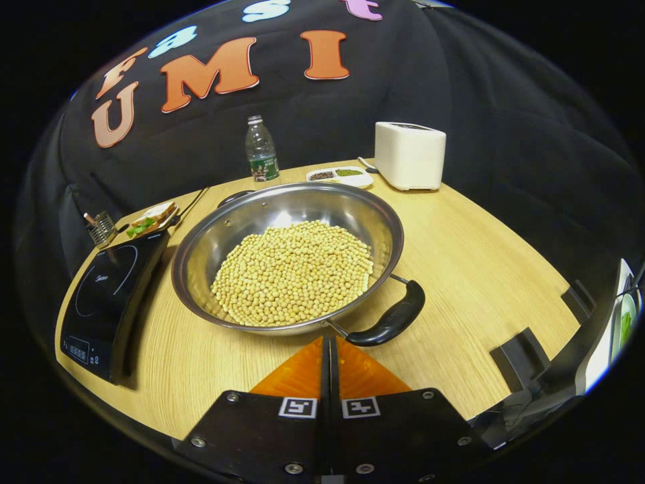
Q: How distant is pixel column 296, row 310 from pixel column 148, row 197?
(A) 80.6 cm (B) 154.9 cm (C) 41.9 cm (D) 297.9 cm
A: A
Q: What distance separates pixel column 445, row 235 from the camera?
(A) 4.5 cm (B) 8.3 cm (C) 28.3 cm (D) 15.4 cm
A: C
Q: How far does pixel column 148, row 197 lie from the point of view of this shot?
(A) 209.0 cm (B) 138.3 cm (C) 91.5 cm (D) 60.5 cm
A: D
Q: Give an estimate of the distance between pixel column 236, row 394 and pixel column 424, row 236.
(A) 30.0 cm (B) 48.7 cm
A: A
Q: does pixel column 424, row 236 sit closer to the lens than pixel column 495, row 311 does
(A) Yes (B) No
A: B
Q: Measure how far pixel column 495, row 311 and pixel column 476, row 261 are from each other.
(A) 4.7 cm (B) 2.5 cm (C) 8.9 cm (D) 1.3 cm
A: C
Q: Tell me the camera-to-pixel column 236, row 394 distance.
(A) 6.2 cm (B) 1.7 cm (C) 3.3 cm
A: A
